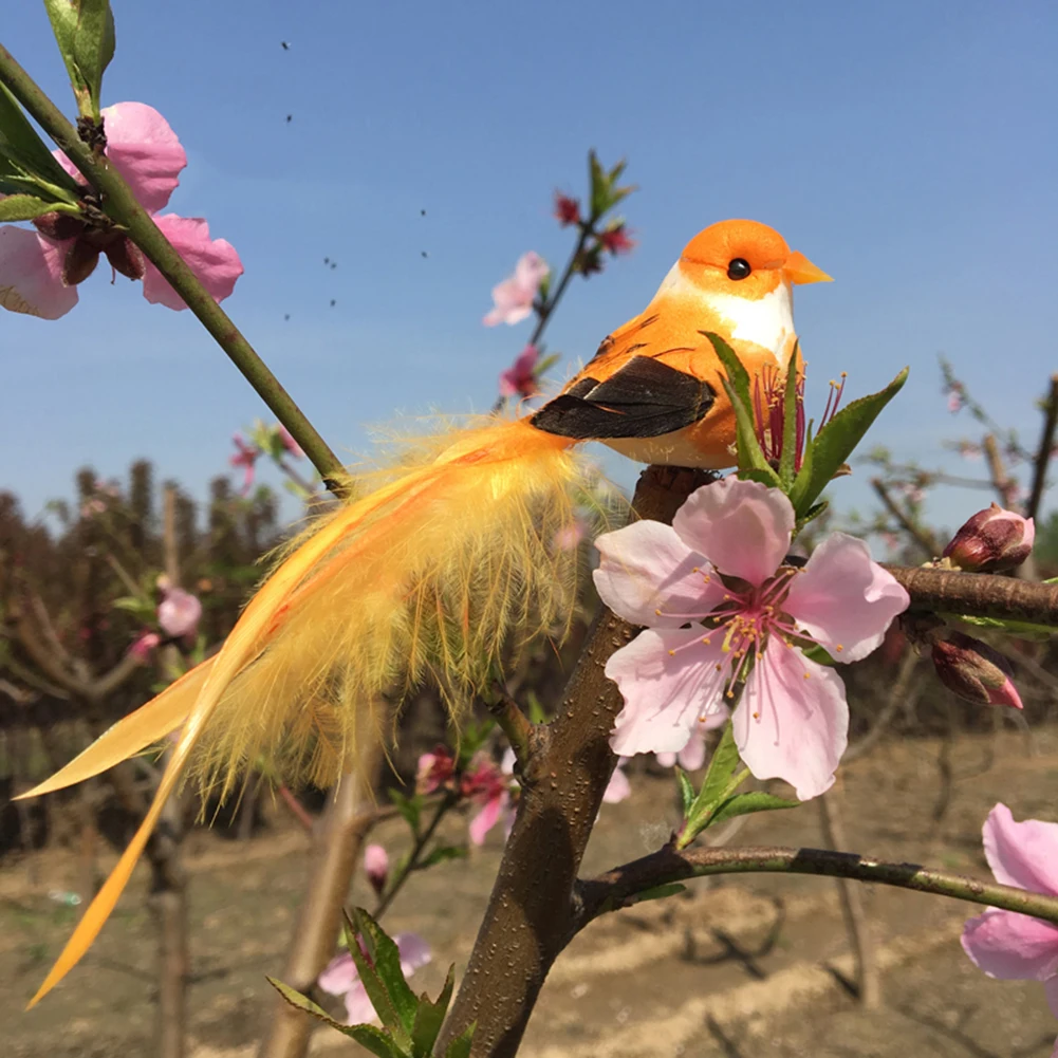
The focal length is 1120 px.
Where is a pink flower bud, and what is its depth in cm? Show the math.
Pixel: (991, 542)
Endpoints: (944, 557), (1035, 526)
Size in pixels = √((1035 - 944)² + (557 - 526)²) = 96 px
Actual size ≈ 1.3 cm
Distance from the camera = focal length × actual size / size in pixels = 1120 × 1.3 / 96 = 15.2 cm
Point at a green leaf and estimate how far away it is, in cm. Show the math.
Pixel: (839, 443)
Endpoints: (792, 502), (905, 367)
Size in pixels = √((905 - 792)² + (502 - 367)²) = 176 px
Actual size ≈ 2.1 cm
Distance from the camera = focal length × actual size / size in pixels = 1120 × 2.1 / 176 = 13.4 cm
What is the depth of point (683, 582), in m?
0.146
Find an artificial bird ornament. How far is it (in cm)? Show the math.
Pixel: (449, 551)
Endpoints: (31, 1001), (805, 258)
Size in pixels = √((805 - 31)² + (1001 - 258)²) = 1073 px
Actual size ≈ 14.4 cm
Distance from the camera = focal length × actual size / size in pixels = 1120 × 14.4 / 1073 = 15.0 cm
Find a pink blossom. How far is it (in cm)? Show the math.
Pixel: (741, 630)
Endpoints: (639, 521), (846, 744)
Size in pixels = √((846 - 639)² + (744 - 521)²) = 304 px
Actual size ≈ 3.9 cm
Distance from the camera = focal length × actual size / size in pixels = 1120 × 3.9 / 304 = 14.4 cm
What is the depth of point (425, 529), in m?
0.147
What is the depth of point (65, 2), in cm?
13.6
